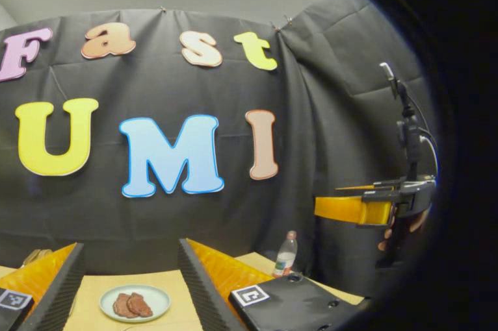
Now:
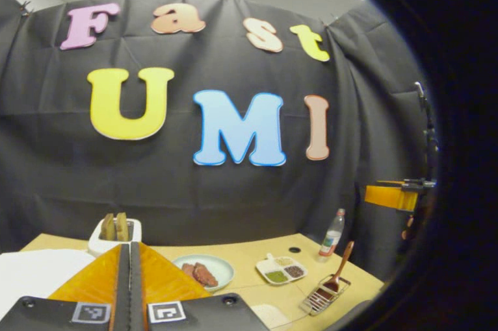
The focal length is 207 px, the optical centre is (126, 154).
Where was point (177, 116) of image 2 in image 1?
[104, 148]
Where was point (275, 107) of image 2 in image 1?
[210, 129]
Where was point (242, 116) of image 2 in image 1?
[172, 143]
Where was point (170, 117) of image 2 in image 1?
[96, 150]
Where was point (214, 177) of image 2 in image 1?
[146, 208]
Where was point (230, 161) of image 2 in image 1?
[161, 191]
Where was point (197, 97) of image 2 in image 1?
[123, 126]
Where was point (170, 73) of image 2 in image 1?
[94, 103]
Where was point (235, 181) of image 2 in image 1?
[170, 210]
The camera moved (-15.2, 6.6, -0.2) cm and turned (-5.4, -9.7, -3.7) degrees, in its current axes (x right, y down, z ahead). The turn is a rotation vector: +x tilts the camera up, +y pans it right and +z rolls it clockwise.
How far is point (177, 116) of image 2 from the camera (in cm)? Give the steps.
Same point in image 1: (104, 148)
Lens distortion: too large to triangulate
Depth ≈ 75.6 cm
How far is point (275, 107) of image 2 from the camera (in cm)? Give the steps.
Same point in image 1: (210, 129)
Lens distortion: too large to triangulate
Depth ≈ 66.1 cm
